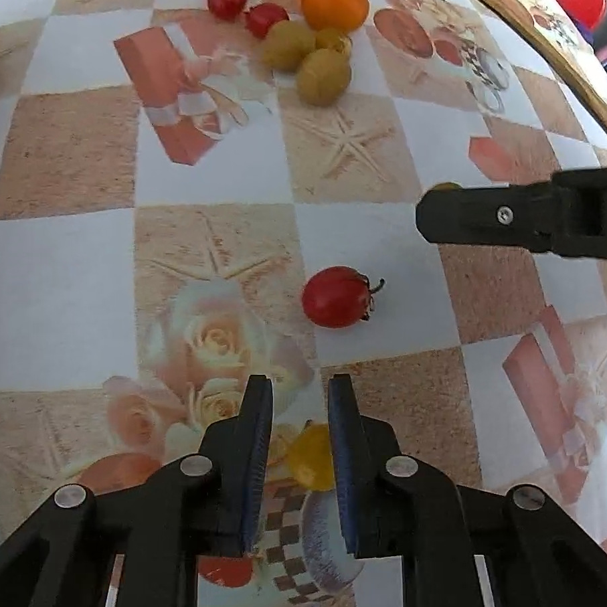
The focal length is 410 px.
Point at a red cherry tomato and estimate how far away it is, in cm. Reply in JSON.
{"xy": [335, 297], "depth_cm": 13.9}
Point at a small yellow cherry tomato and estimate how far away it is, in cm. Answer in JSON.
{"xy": [310, 456], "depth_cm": 13.0}
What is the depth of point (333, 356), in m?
0.149
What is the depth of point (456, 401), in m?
0.156
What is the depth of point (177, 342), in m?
0.136
